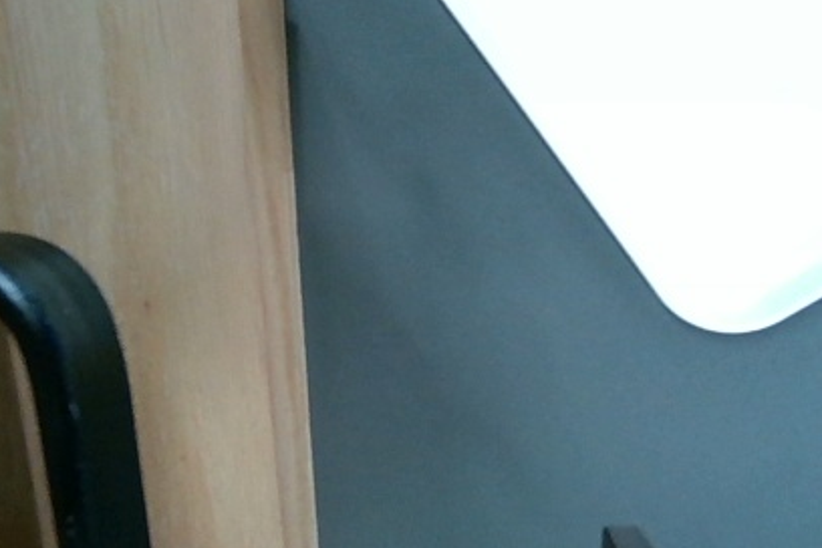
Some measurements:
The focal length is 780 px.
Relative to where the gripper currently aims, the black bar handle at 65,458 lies 4.1 cm to the left and 3.1 cm up.
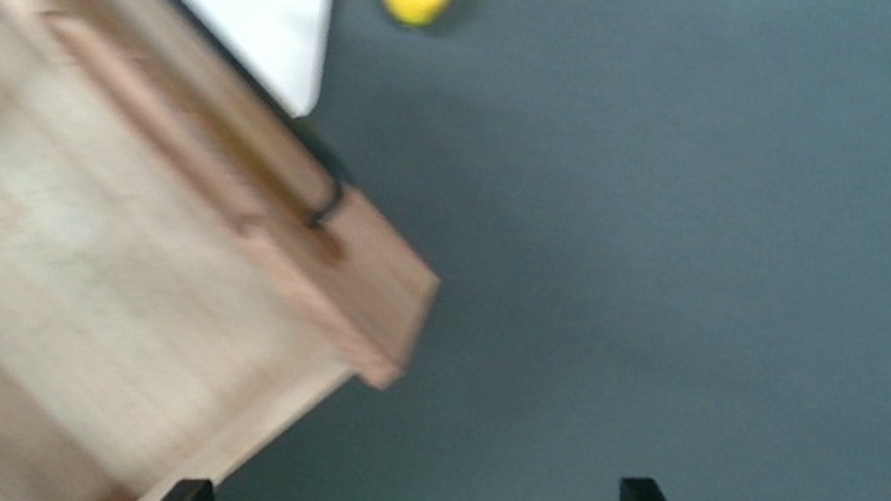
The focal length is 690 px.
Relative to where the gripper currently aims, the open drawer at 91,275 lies 20.2 cm to the left and 1.1 cm up.
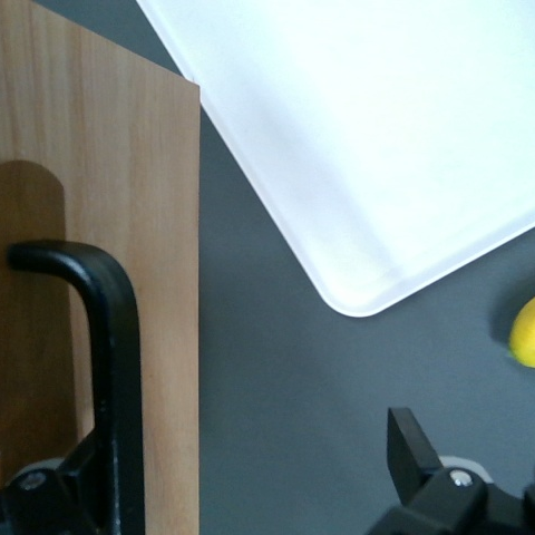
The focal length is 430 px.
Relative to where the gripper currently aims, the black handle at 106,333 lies 3.6 cm to the left and 4.1 cm up.
